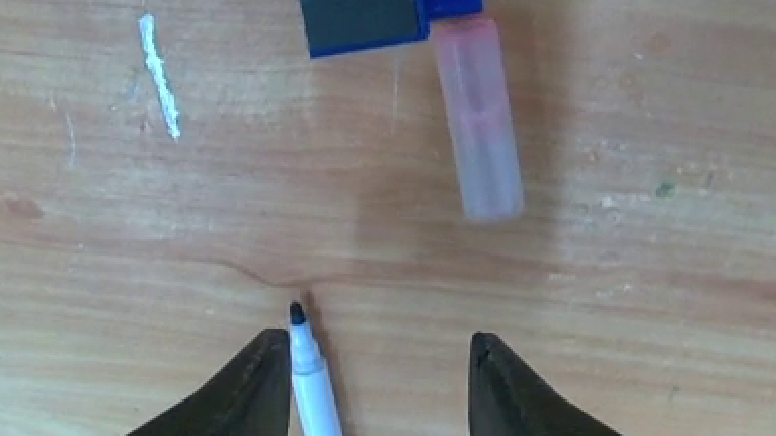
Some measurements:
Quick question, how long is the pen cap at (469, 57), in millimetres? 40 millimeters
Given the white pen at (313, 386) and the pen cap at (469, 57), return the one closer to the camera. the pen cap
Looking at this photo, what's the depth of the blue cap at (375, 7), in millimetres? 142 millimeters
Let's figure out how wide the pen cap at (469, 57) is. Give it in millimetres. 12 millimeters
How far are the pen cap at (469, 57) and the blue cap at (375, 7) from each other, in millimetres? 20 millimeters
